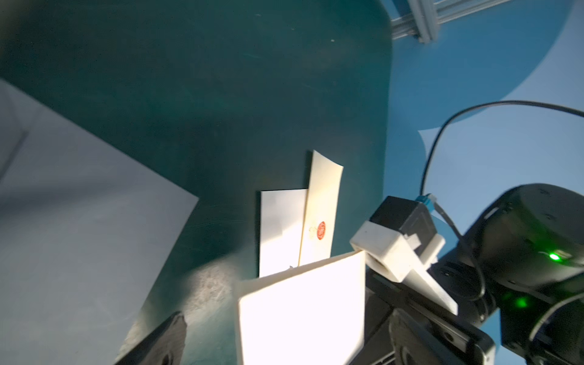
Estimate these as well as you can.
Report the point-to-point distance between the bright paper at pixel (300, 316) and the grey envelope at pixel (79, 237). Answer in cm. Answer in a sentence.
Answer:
The bright paper at pixel (300, 316) and the grey envelope at pixel (79, 237) sit about 13.6 cm from each other.
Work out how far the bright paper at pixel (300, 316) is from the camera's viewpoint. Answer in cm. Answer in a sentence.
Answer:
The range from the camera to the bright paper at pixel (300, 316) is 11.6 cm.
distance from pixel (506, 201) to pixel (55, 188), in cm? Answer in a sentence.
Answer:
As the crow flies, pixel (506, 201) to pixel (55, 188) is 32.1 cm.
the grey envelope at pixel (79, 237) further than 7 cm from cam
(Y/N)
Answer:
Y
